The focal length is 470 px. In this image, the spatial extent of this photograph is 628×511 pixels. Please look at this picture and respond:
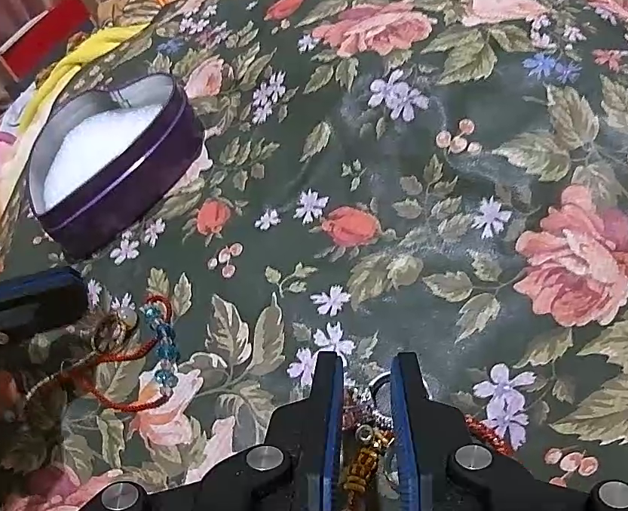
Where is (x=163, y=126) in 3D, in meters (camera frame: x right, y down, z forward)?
(-0.073, -0.061, 0.209)

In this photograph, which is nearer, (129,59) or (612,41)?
(612,41)

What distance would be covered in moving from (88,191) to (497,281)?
0.18 metres

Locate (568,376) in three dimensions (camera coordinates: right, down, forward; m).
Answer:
(0.076, 0.037, 0.121)

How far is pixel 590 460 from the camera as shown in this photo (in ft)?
0.32

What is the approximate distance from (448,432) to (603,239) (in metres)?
0.11

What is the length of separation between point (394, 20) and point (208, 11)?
0.571 ft

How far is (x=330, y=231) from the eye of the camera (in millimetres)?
187

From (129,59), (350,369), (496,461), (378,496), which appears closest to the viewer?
(496,461)

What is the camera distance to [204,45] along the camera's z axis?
296 mm

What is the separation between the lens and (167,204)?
0.22 meters

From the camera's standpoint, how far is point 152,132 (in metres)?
0.21

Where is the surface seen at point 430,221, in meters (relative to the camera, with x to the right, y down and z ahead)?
(0.044, -0.013, 0.175)

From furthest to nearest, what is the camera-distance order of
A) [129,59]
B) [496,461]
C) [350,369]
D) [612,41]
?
[129,59] > [612,41] > [350,369] > [496,461]

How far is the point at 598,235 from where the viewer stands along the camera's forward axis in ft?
0.48

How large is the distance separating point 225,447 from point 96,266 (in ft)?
0.38

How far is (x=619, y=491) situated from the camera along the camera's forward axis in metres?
0.06

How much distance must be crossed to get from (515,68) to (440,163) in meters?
0.06

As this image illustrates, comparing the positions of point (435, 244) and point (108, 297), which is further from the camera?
point (108, 297)

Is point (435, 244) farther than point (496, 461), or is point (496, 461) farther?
point (435, 244)

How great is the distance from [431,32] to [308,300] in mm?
148

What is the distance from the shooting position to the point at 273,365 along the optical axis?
0.521 feet

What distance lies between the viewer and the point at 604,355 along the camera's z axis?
4.63 inches
